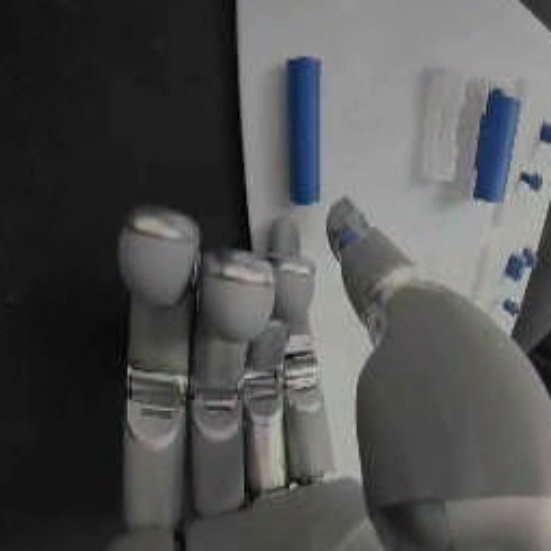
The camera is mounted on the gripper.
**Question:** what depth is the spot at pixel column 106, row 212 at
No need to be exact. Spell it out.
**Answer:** twelve centimetres

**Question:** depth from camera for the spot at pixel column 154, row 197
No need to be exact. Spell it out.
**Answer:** thirteen centimetres

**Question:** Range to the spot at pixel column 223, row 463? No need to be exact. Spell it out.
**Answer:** nine centimetres

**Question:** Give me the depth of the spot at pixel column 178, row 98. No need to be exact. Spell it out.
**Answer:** eleven centimetres

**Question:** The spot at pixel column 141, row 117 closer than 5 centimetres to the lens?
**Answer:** no

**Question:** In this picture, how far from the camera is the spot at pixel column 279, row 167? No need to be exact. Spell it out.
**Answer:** thirteen centimetres

